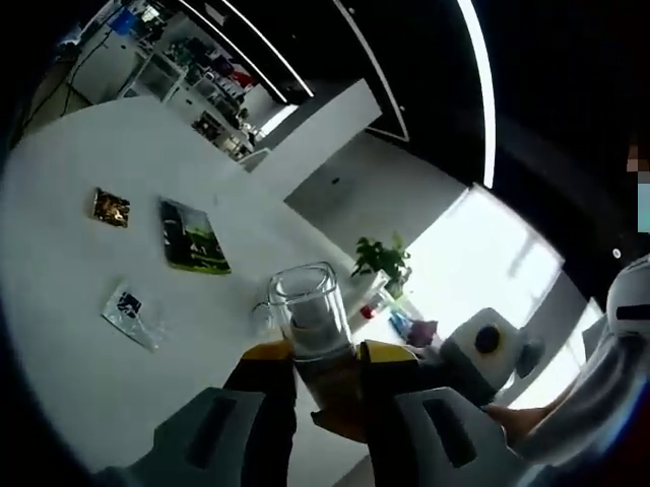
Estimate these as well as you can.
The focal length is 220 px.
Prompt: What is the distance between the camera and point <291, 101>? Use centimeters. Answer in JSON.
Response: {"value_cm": 485.0}

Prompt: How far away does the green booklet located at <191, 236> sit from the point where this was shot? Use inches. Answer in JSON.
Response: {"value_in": 11.7}

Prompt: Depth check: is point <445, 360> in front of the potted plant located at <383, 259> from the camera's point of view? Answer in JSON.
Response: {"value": true}

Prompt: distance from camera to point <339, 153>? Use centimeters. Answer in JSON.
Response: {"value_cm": 381.1}

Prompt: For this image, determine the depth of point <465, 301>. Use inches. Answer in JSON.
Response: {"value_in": 81.5}

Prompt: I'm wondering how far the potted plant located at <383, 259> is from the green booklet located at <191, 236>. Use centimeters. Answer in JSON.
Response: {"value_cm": 96.1}

